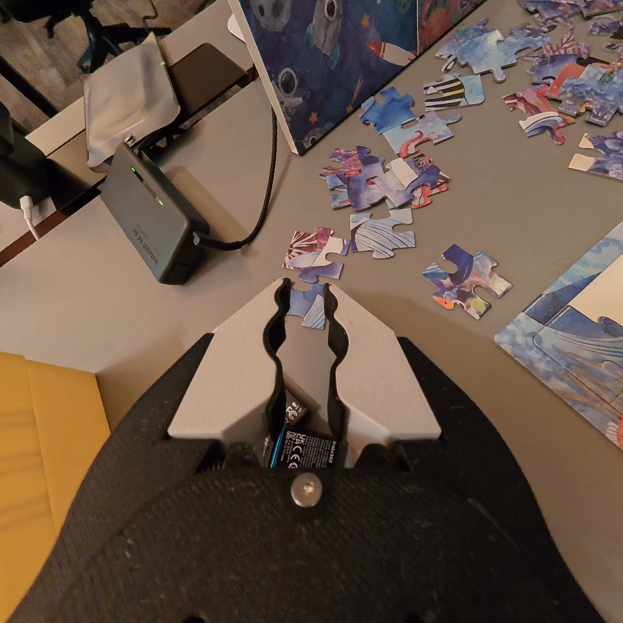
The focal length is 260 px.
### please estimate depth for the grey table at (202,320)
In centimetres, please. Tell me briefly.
The distance between the lens and the grey table at (202,320) is 20.8 centimetres.

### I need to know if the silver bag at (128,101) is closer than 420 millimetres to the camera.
Yes

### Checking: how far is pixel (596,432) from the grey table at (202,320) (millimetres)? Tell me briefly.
Pixel (596,432) and the grey table at (202,320) sit about 256 millimetres from each other.

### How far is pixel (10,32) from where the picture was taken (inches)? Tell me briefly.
In camera coordinates, pixel (10,32) has a depth of 84.8 inches.

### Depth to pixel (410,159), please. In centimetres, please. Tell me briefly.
Measured from the camera, pixel (410,159) is 21.6 centimetres away.

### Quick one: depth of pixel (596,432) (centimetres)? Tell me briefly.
Seen from the camera, pixel (596,432) lies at a depth of 14.1 centimetres.

